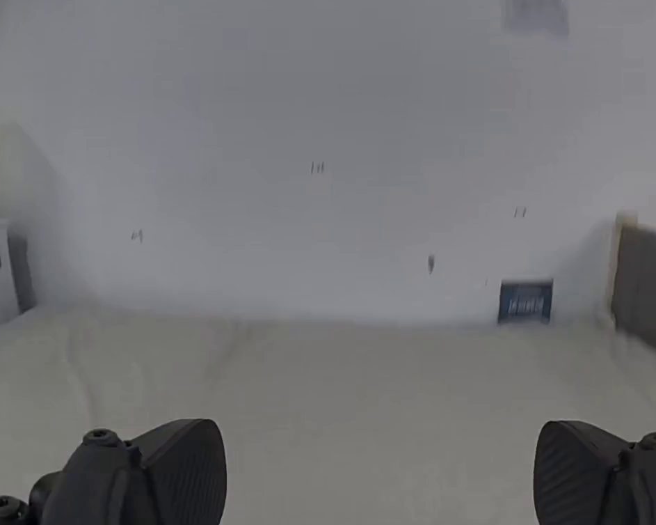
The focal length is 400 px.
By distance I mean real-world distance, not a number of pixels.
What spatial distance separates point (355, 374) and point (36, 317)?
111.7 centimetres

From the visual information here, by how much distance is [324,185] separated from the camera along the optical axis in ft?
3.78

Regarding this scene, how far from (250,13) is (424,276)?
987mm

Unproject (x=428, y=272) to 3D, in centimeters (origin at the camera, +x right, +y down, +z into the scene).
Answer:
(30.0, 3.1, 115.9)

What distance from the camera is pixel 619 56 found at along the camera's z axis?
3.015 feet

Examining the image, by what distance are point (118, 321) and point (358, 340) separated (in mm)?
764

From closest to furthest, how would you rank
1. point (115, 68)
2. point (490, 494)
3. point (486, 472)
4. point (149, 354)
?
point (490, 494), point (486, 472), point (149, 354), point (115, 68)

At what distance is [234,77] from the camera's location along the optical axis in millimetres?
1124

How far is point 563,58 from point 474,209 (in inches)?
22.49

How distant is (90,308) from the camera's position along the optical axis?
1.27 meters

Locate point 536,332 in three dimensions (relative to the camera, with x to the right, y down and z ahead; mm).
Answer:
(577, 201, 992)

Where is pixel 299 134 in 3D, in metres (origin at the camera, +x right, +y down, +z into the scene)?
(-0.090, -0.376, 1.132)

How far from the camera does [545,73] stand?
98.2cm

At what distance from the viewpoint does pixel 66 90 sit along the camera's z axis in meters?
1.22

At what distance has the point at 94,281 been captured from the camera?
134.4 cm

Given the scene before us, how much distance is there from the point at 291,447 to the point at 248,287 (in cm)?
70.4

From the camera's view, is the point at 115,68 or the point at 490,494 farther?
the point at 115,68

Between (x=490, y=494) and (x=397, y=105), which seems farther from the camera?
(x=397, y=105)

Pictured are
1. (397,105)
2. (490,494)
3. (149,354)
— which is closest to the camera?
(490,494)

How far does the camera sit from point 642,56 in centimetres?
90.1

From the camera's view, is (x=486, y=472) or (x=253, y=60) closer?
(x=486, y=472)

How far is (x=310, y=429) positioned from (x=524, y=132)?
990mm

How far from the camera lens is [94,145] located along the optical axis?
1241 millimetres
